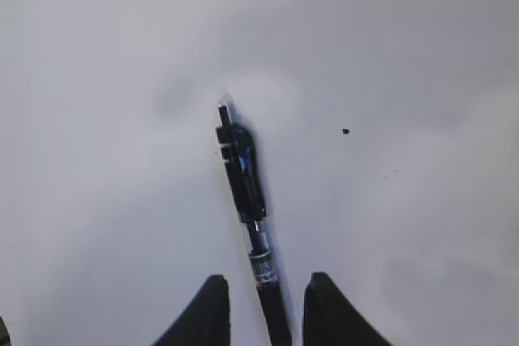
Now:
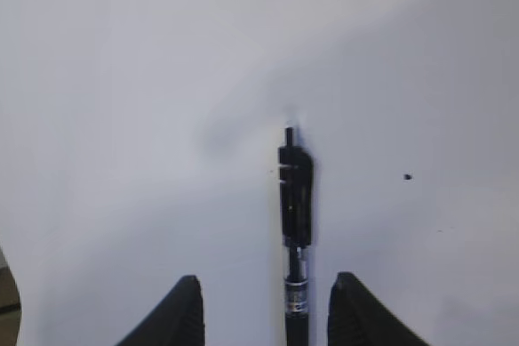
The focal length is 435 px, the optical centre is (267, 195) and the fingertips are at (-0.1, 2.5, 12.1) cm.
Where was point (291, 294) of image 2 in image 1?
[257, 267]
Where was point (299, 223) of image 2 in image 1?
[251, 198]
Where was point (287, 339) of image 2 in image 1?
[263, 309]
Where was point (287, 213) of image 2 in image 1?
[237, 191]
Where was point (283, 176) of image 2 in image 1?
[226, 155]
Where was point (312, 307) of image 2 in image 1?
[281, 273]
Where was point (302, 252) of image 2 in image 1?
[260, 224]
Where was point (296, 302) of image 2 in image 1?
[263, 273]
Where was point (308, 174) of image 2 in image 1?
[249, 149]
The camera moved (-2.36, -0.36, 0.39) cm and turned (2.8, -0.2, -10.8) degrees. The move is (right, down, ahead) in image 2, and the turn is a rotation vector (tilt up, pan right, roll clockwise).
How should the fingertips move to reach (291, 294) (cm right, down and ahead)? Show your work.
Match in image 1: (257, 267)
Lens distortion: small
With the camera's turn undone = (257, 267) rotated by (-2.8, 0.2, 10.8) degrees = (243, 286)
Parallax in x = 243 - 291 = -48 px
Pixels from centre = 243 - 267 = -24 px
Depth = (focal length * move right - pixels from centre * move ahead) / parallax = (435 * (-2.36) - (-24) * 0.39) / (-48) = (-1026.6 - (-9.36)) / (-48) = -1017.24 / (-48) = 21.2 cm
Right of the camera = (x - centre x) * depth / focal length = (291 - 267) * 21.2 / 435 = 1.2 cm
Down from the camera = (y - centre y) * depth / focal length = (294 - 195) * 21.2 / 435 = 4.8 cm
Offset = (right, down, depth) - fingertips = (1.2, 4.8, 21.2) - (-0.1, 2.5, 12.1) = (1.3, 2.3, 9.1) cm
Between the fingers? no
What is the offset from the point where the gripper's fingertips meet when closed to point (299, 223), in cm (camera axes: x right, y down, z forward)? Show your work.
Match in image 1: (251, 198)
Lens distortion: small
With the camera's turn undone = (251, 198) rotated by (-2.8, 0.2, 10.8) degrees = (250, 216)
Parallax in x = 250 - 299 = -49 px
Pixels from centre = 250 - 267 = -17 px
Depth = (focal length * move right - pixels from centre * move ahead) / parallax = (435 * (-2.36) - (-17) * 0.39) / (-49) = (-1026.6 - (-6.63)) / (-49) = -1019.97 / (-49) = 20.8 cm
Right of the camera = (x - centre x) * depth / focal length = (299 - 267) * 20.8 / 435 = 1.5 cm
Down from the camera = (y - centre y) * depth / focal length = (223 - 195) * 20.8 / 435 = 1.3 cm
Offset = (right, down, depth) - fingertips = (1.5, 1.3, 20.8) - (-0.1, 2.5, 12.1) = (1.6, -1.2, 8.7) cm
Between the fingers? no
